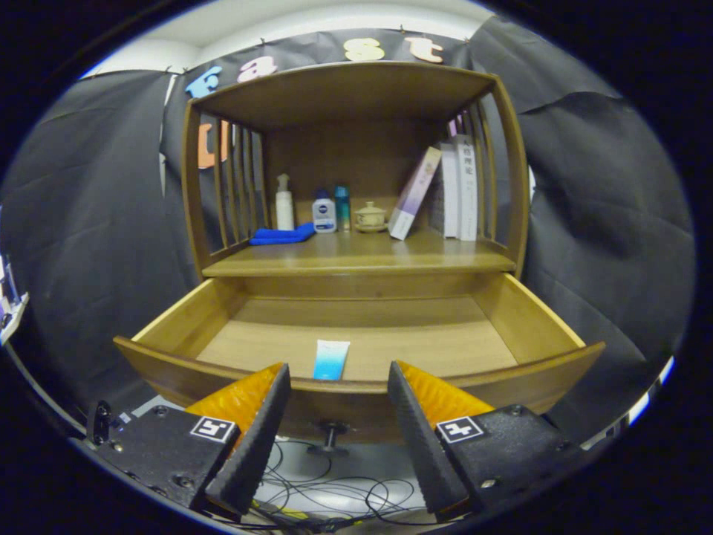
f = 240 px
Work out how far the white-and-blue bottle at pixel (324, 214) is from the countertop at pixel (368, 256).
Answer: 28.8 centimetres
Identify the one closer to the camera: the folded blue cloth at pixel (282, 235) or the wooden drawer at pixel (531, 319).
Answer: the wooden drawer
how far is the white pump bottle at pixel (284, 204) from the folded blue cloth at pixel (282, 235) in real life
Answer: 13.3 centimetres
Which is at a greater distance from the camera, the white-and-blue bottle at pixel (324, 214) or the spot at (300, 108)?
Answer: the white-and-blue bottle at pixel (324, 214)
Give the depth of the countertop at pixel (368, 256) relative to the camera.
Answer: 39.5 centimetres
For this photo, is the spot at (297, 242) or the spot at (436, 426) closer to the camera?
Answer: the spot at (436, 426)
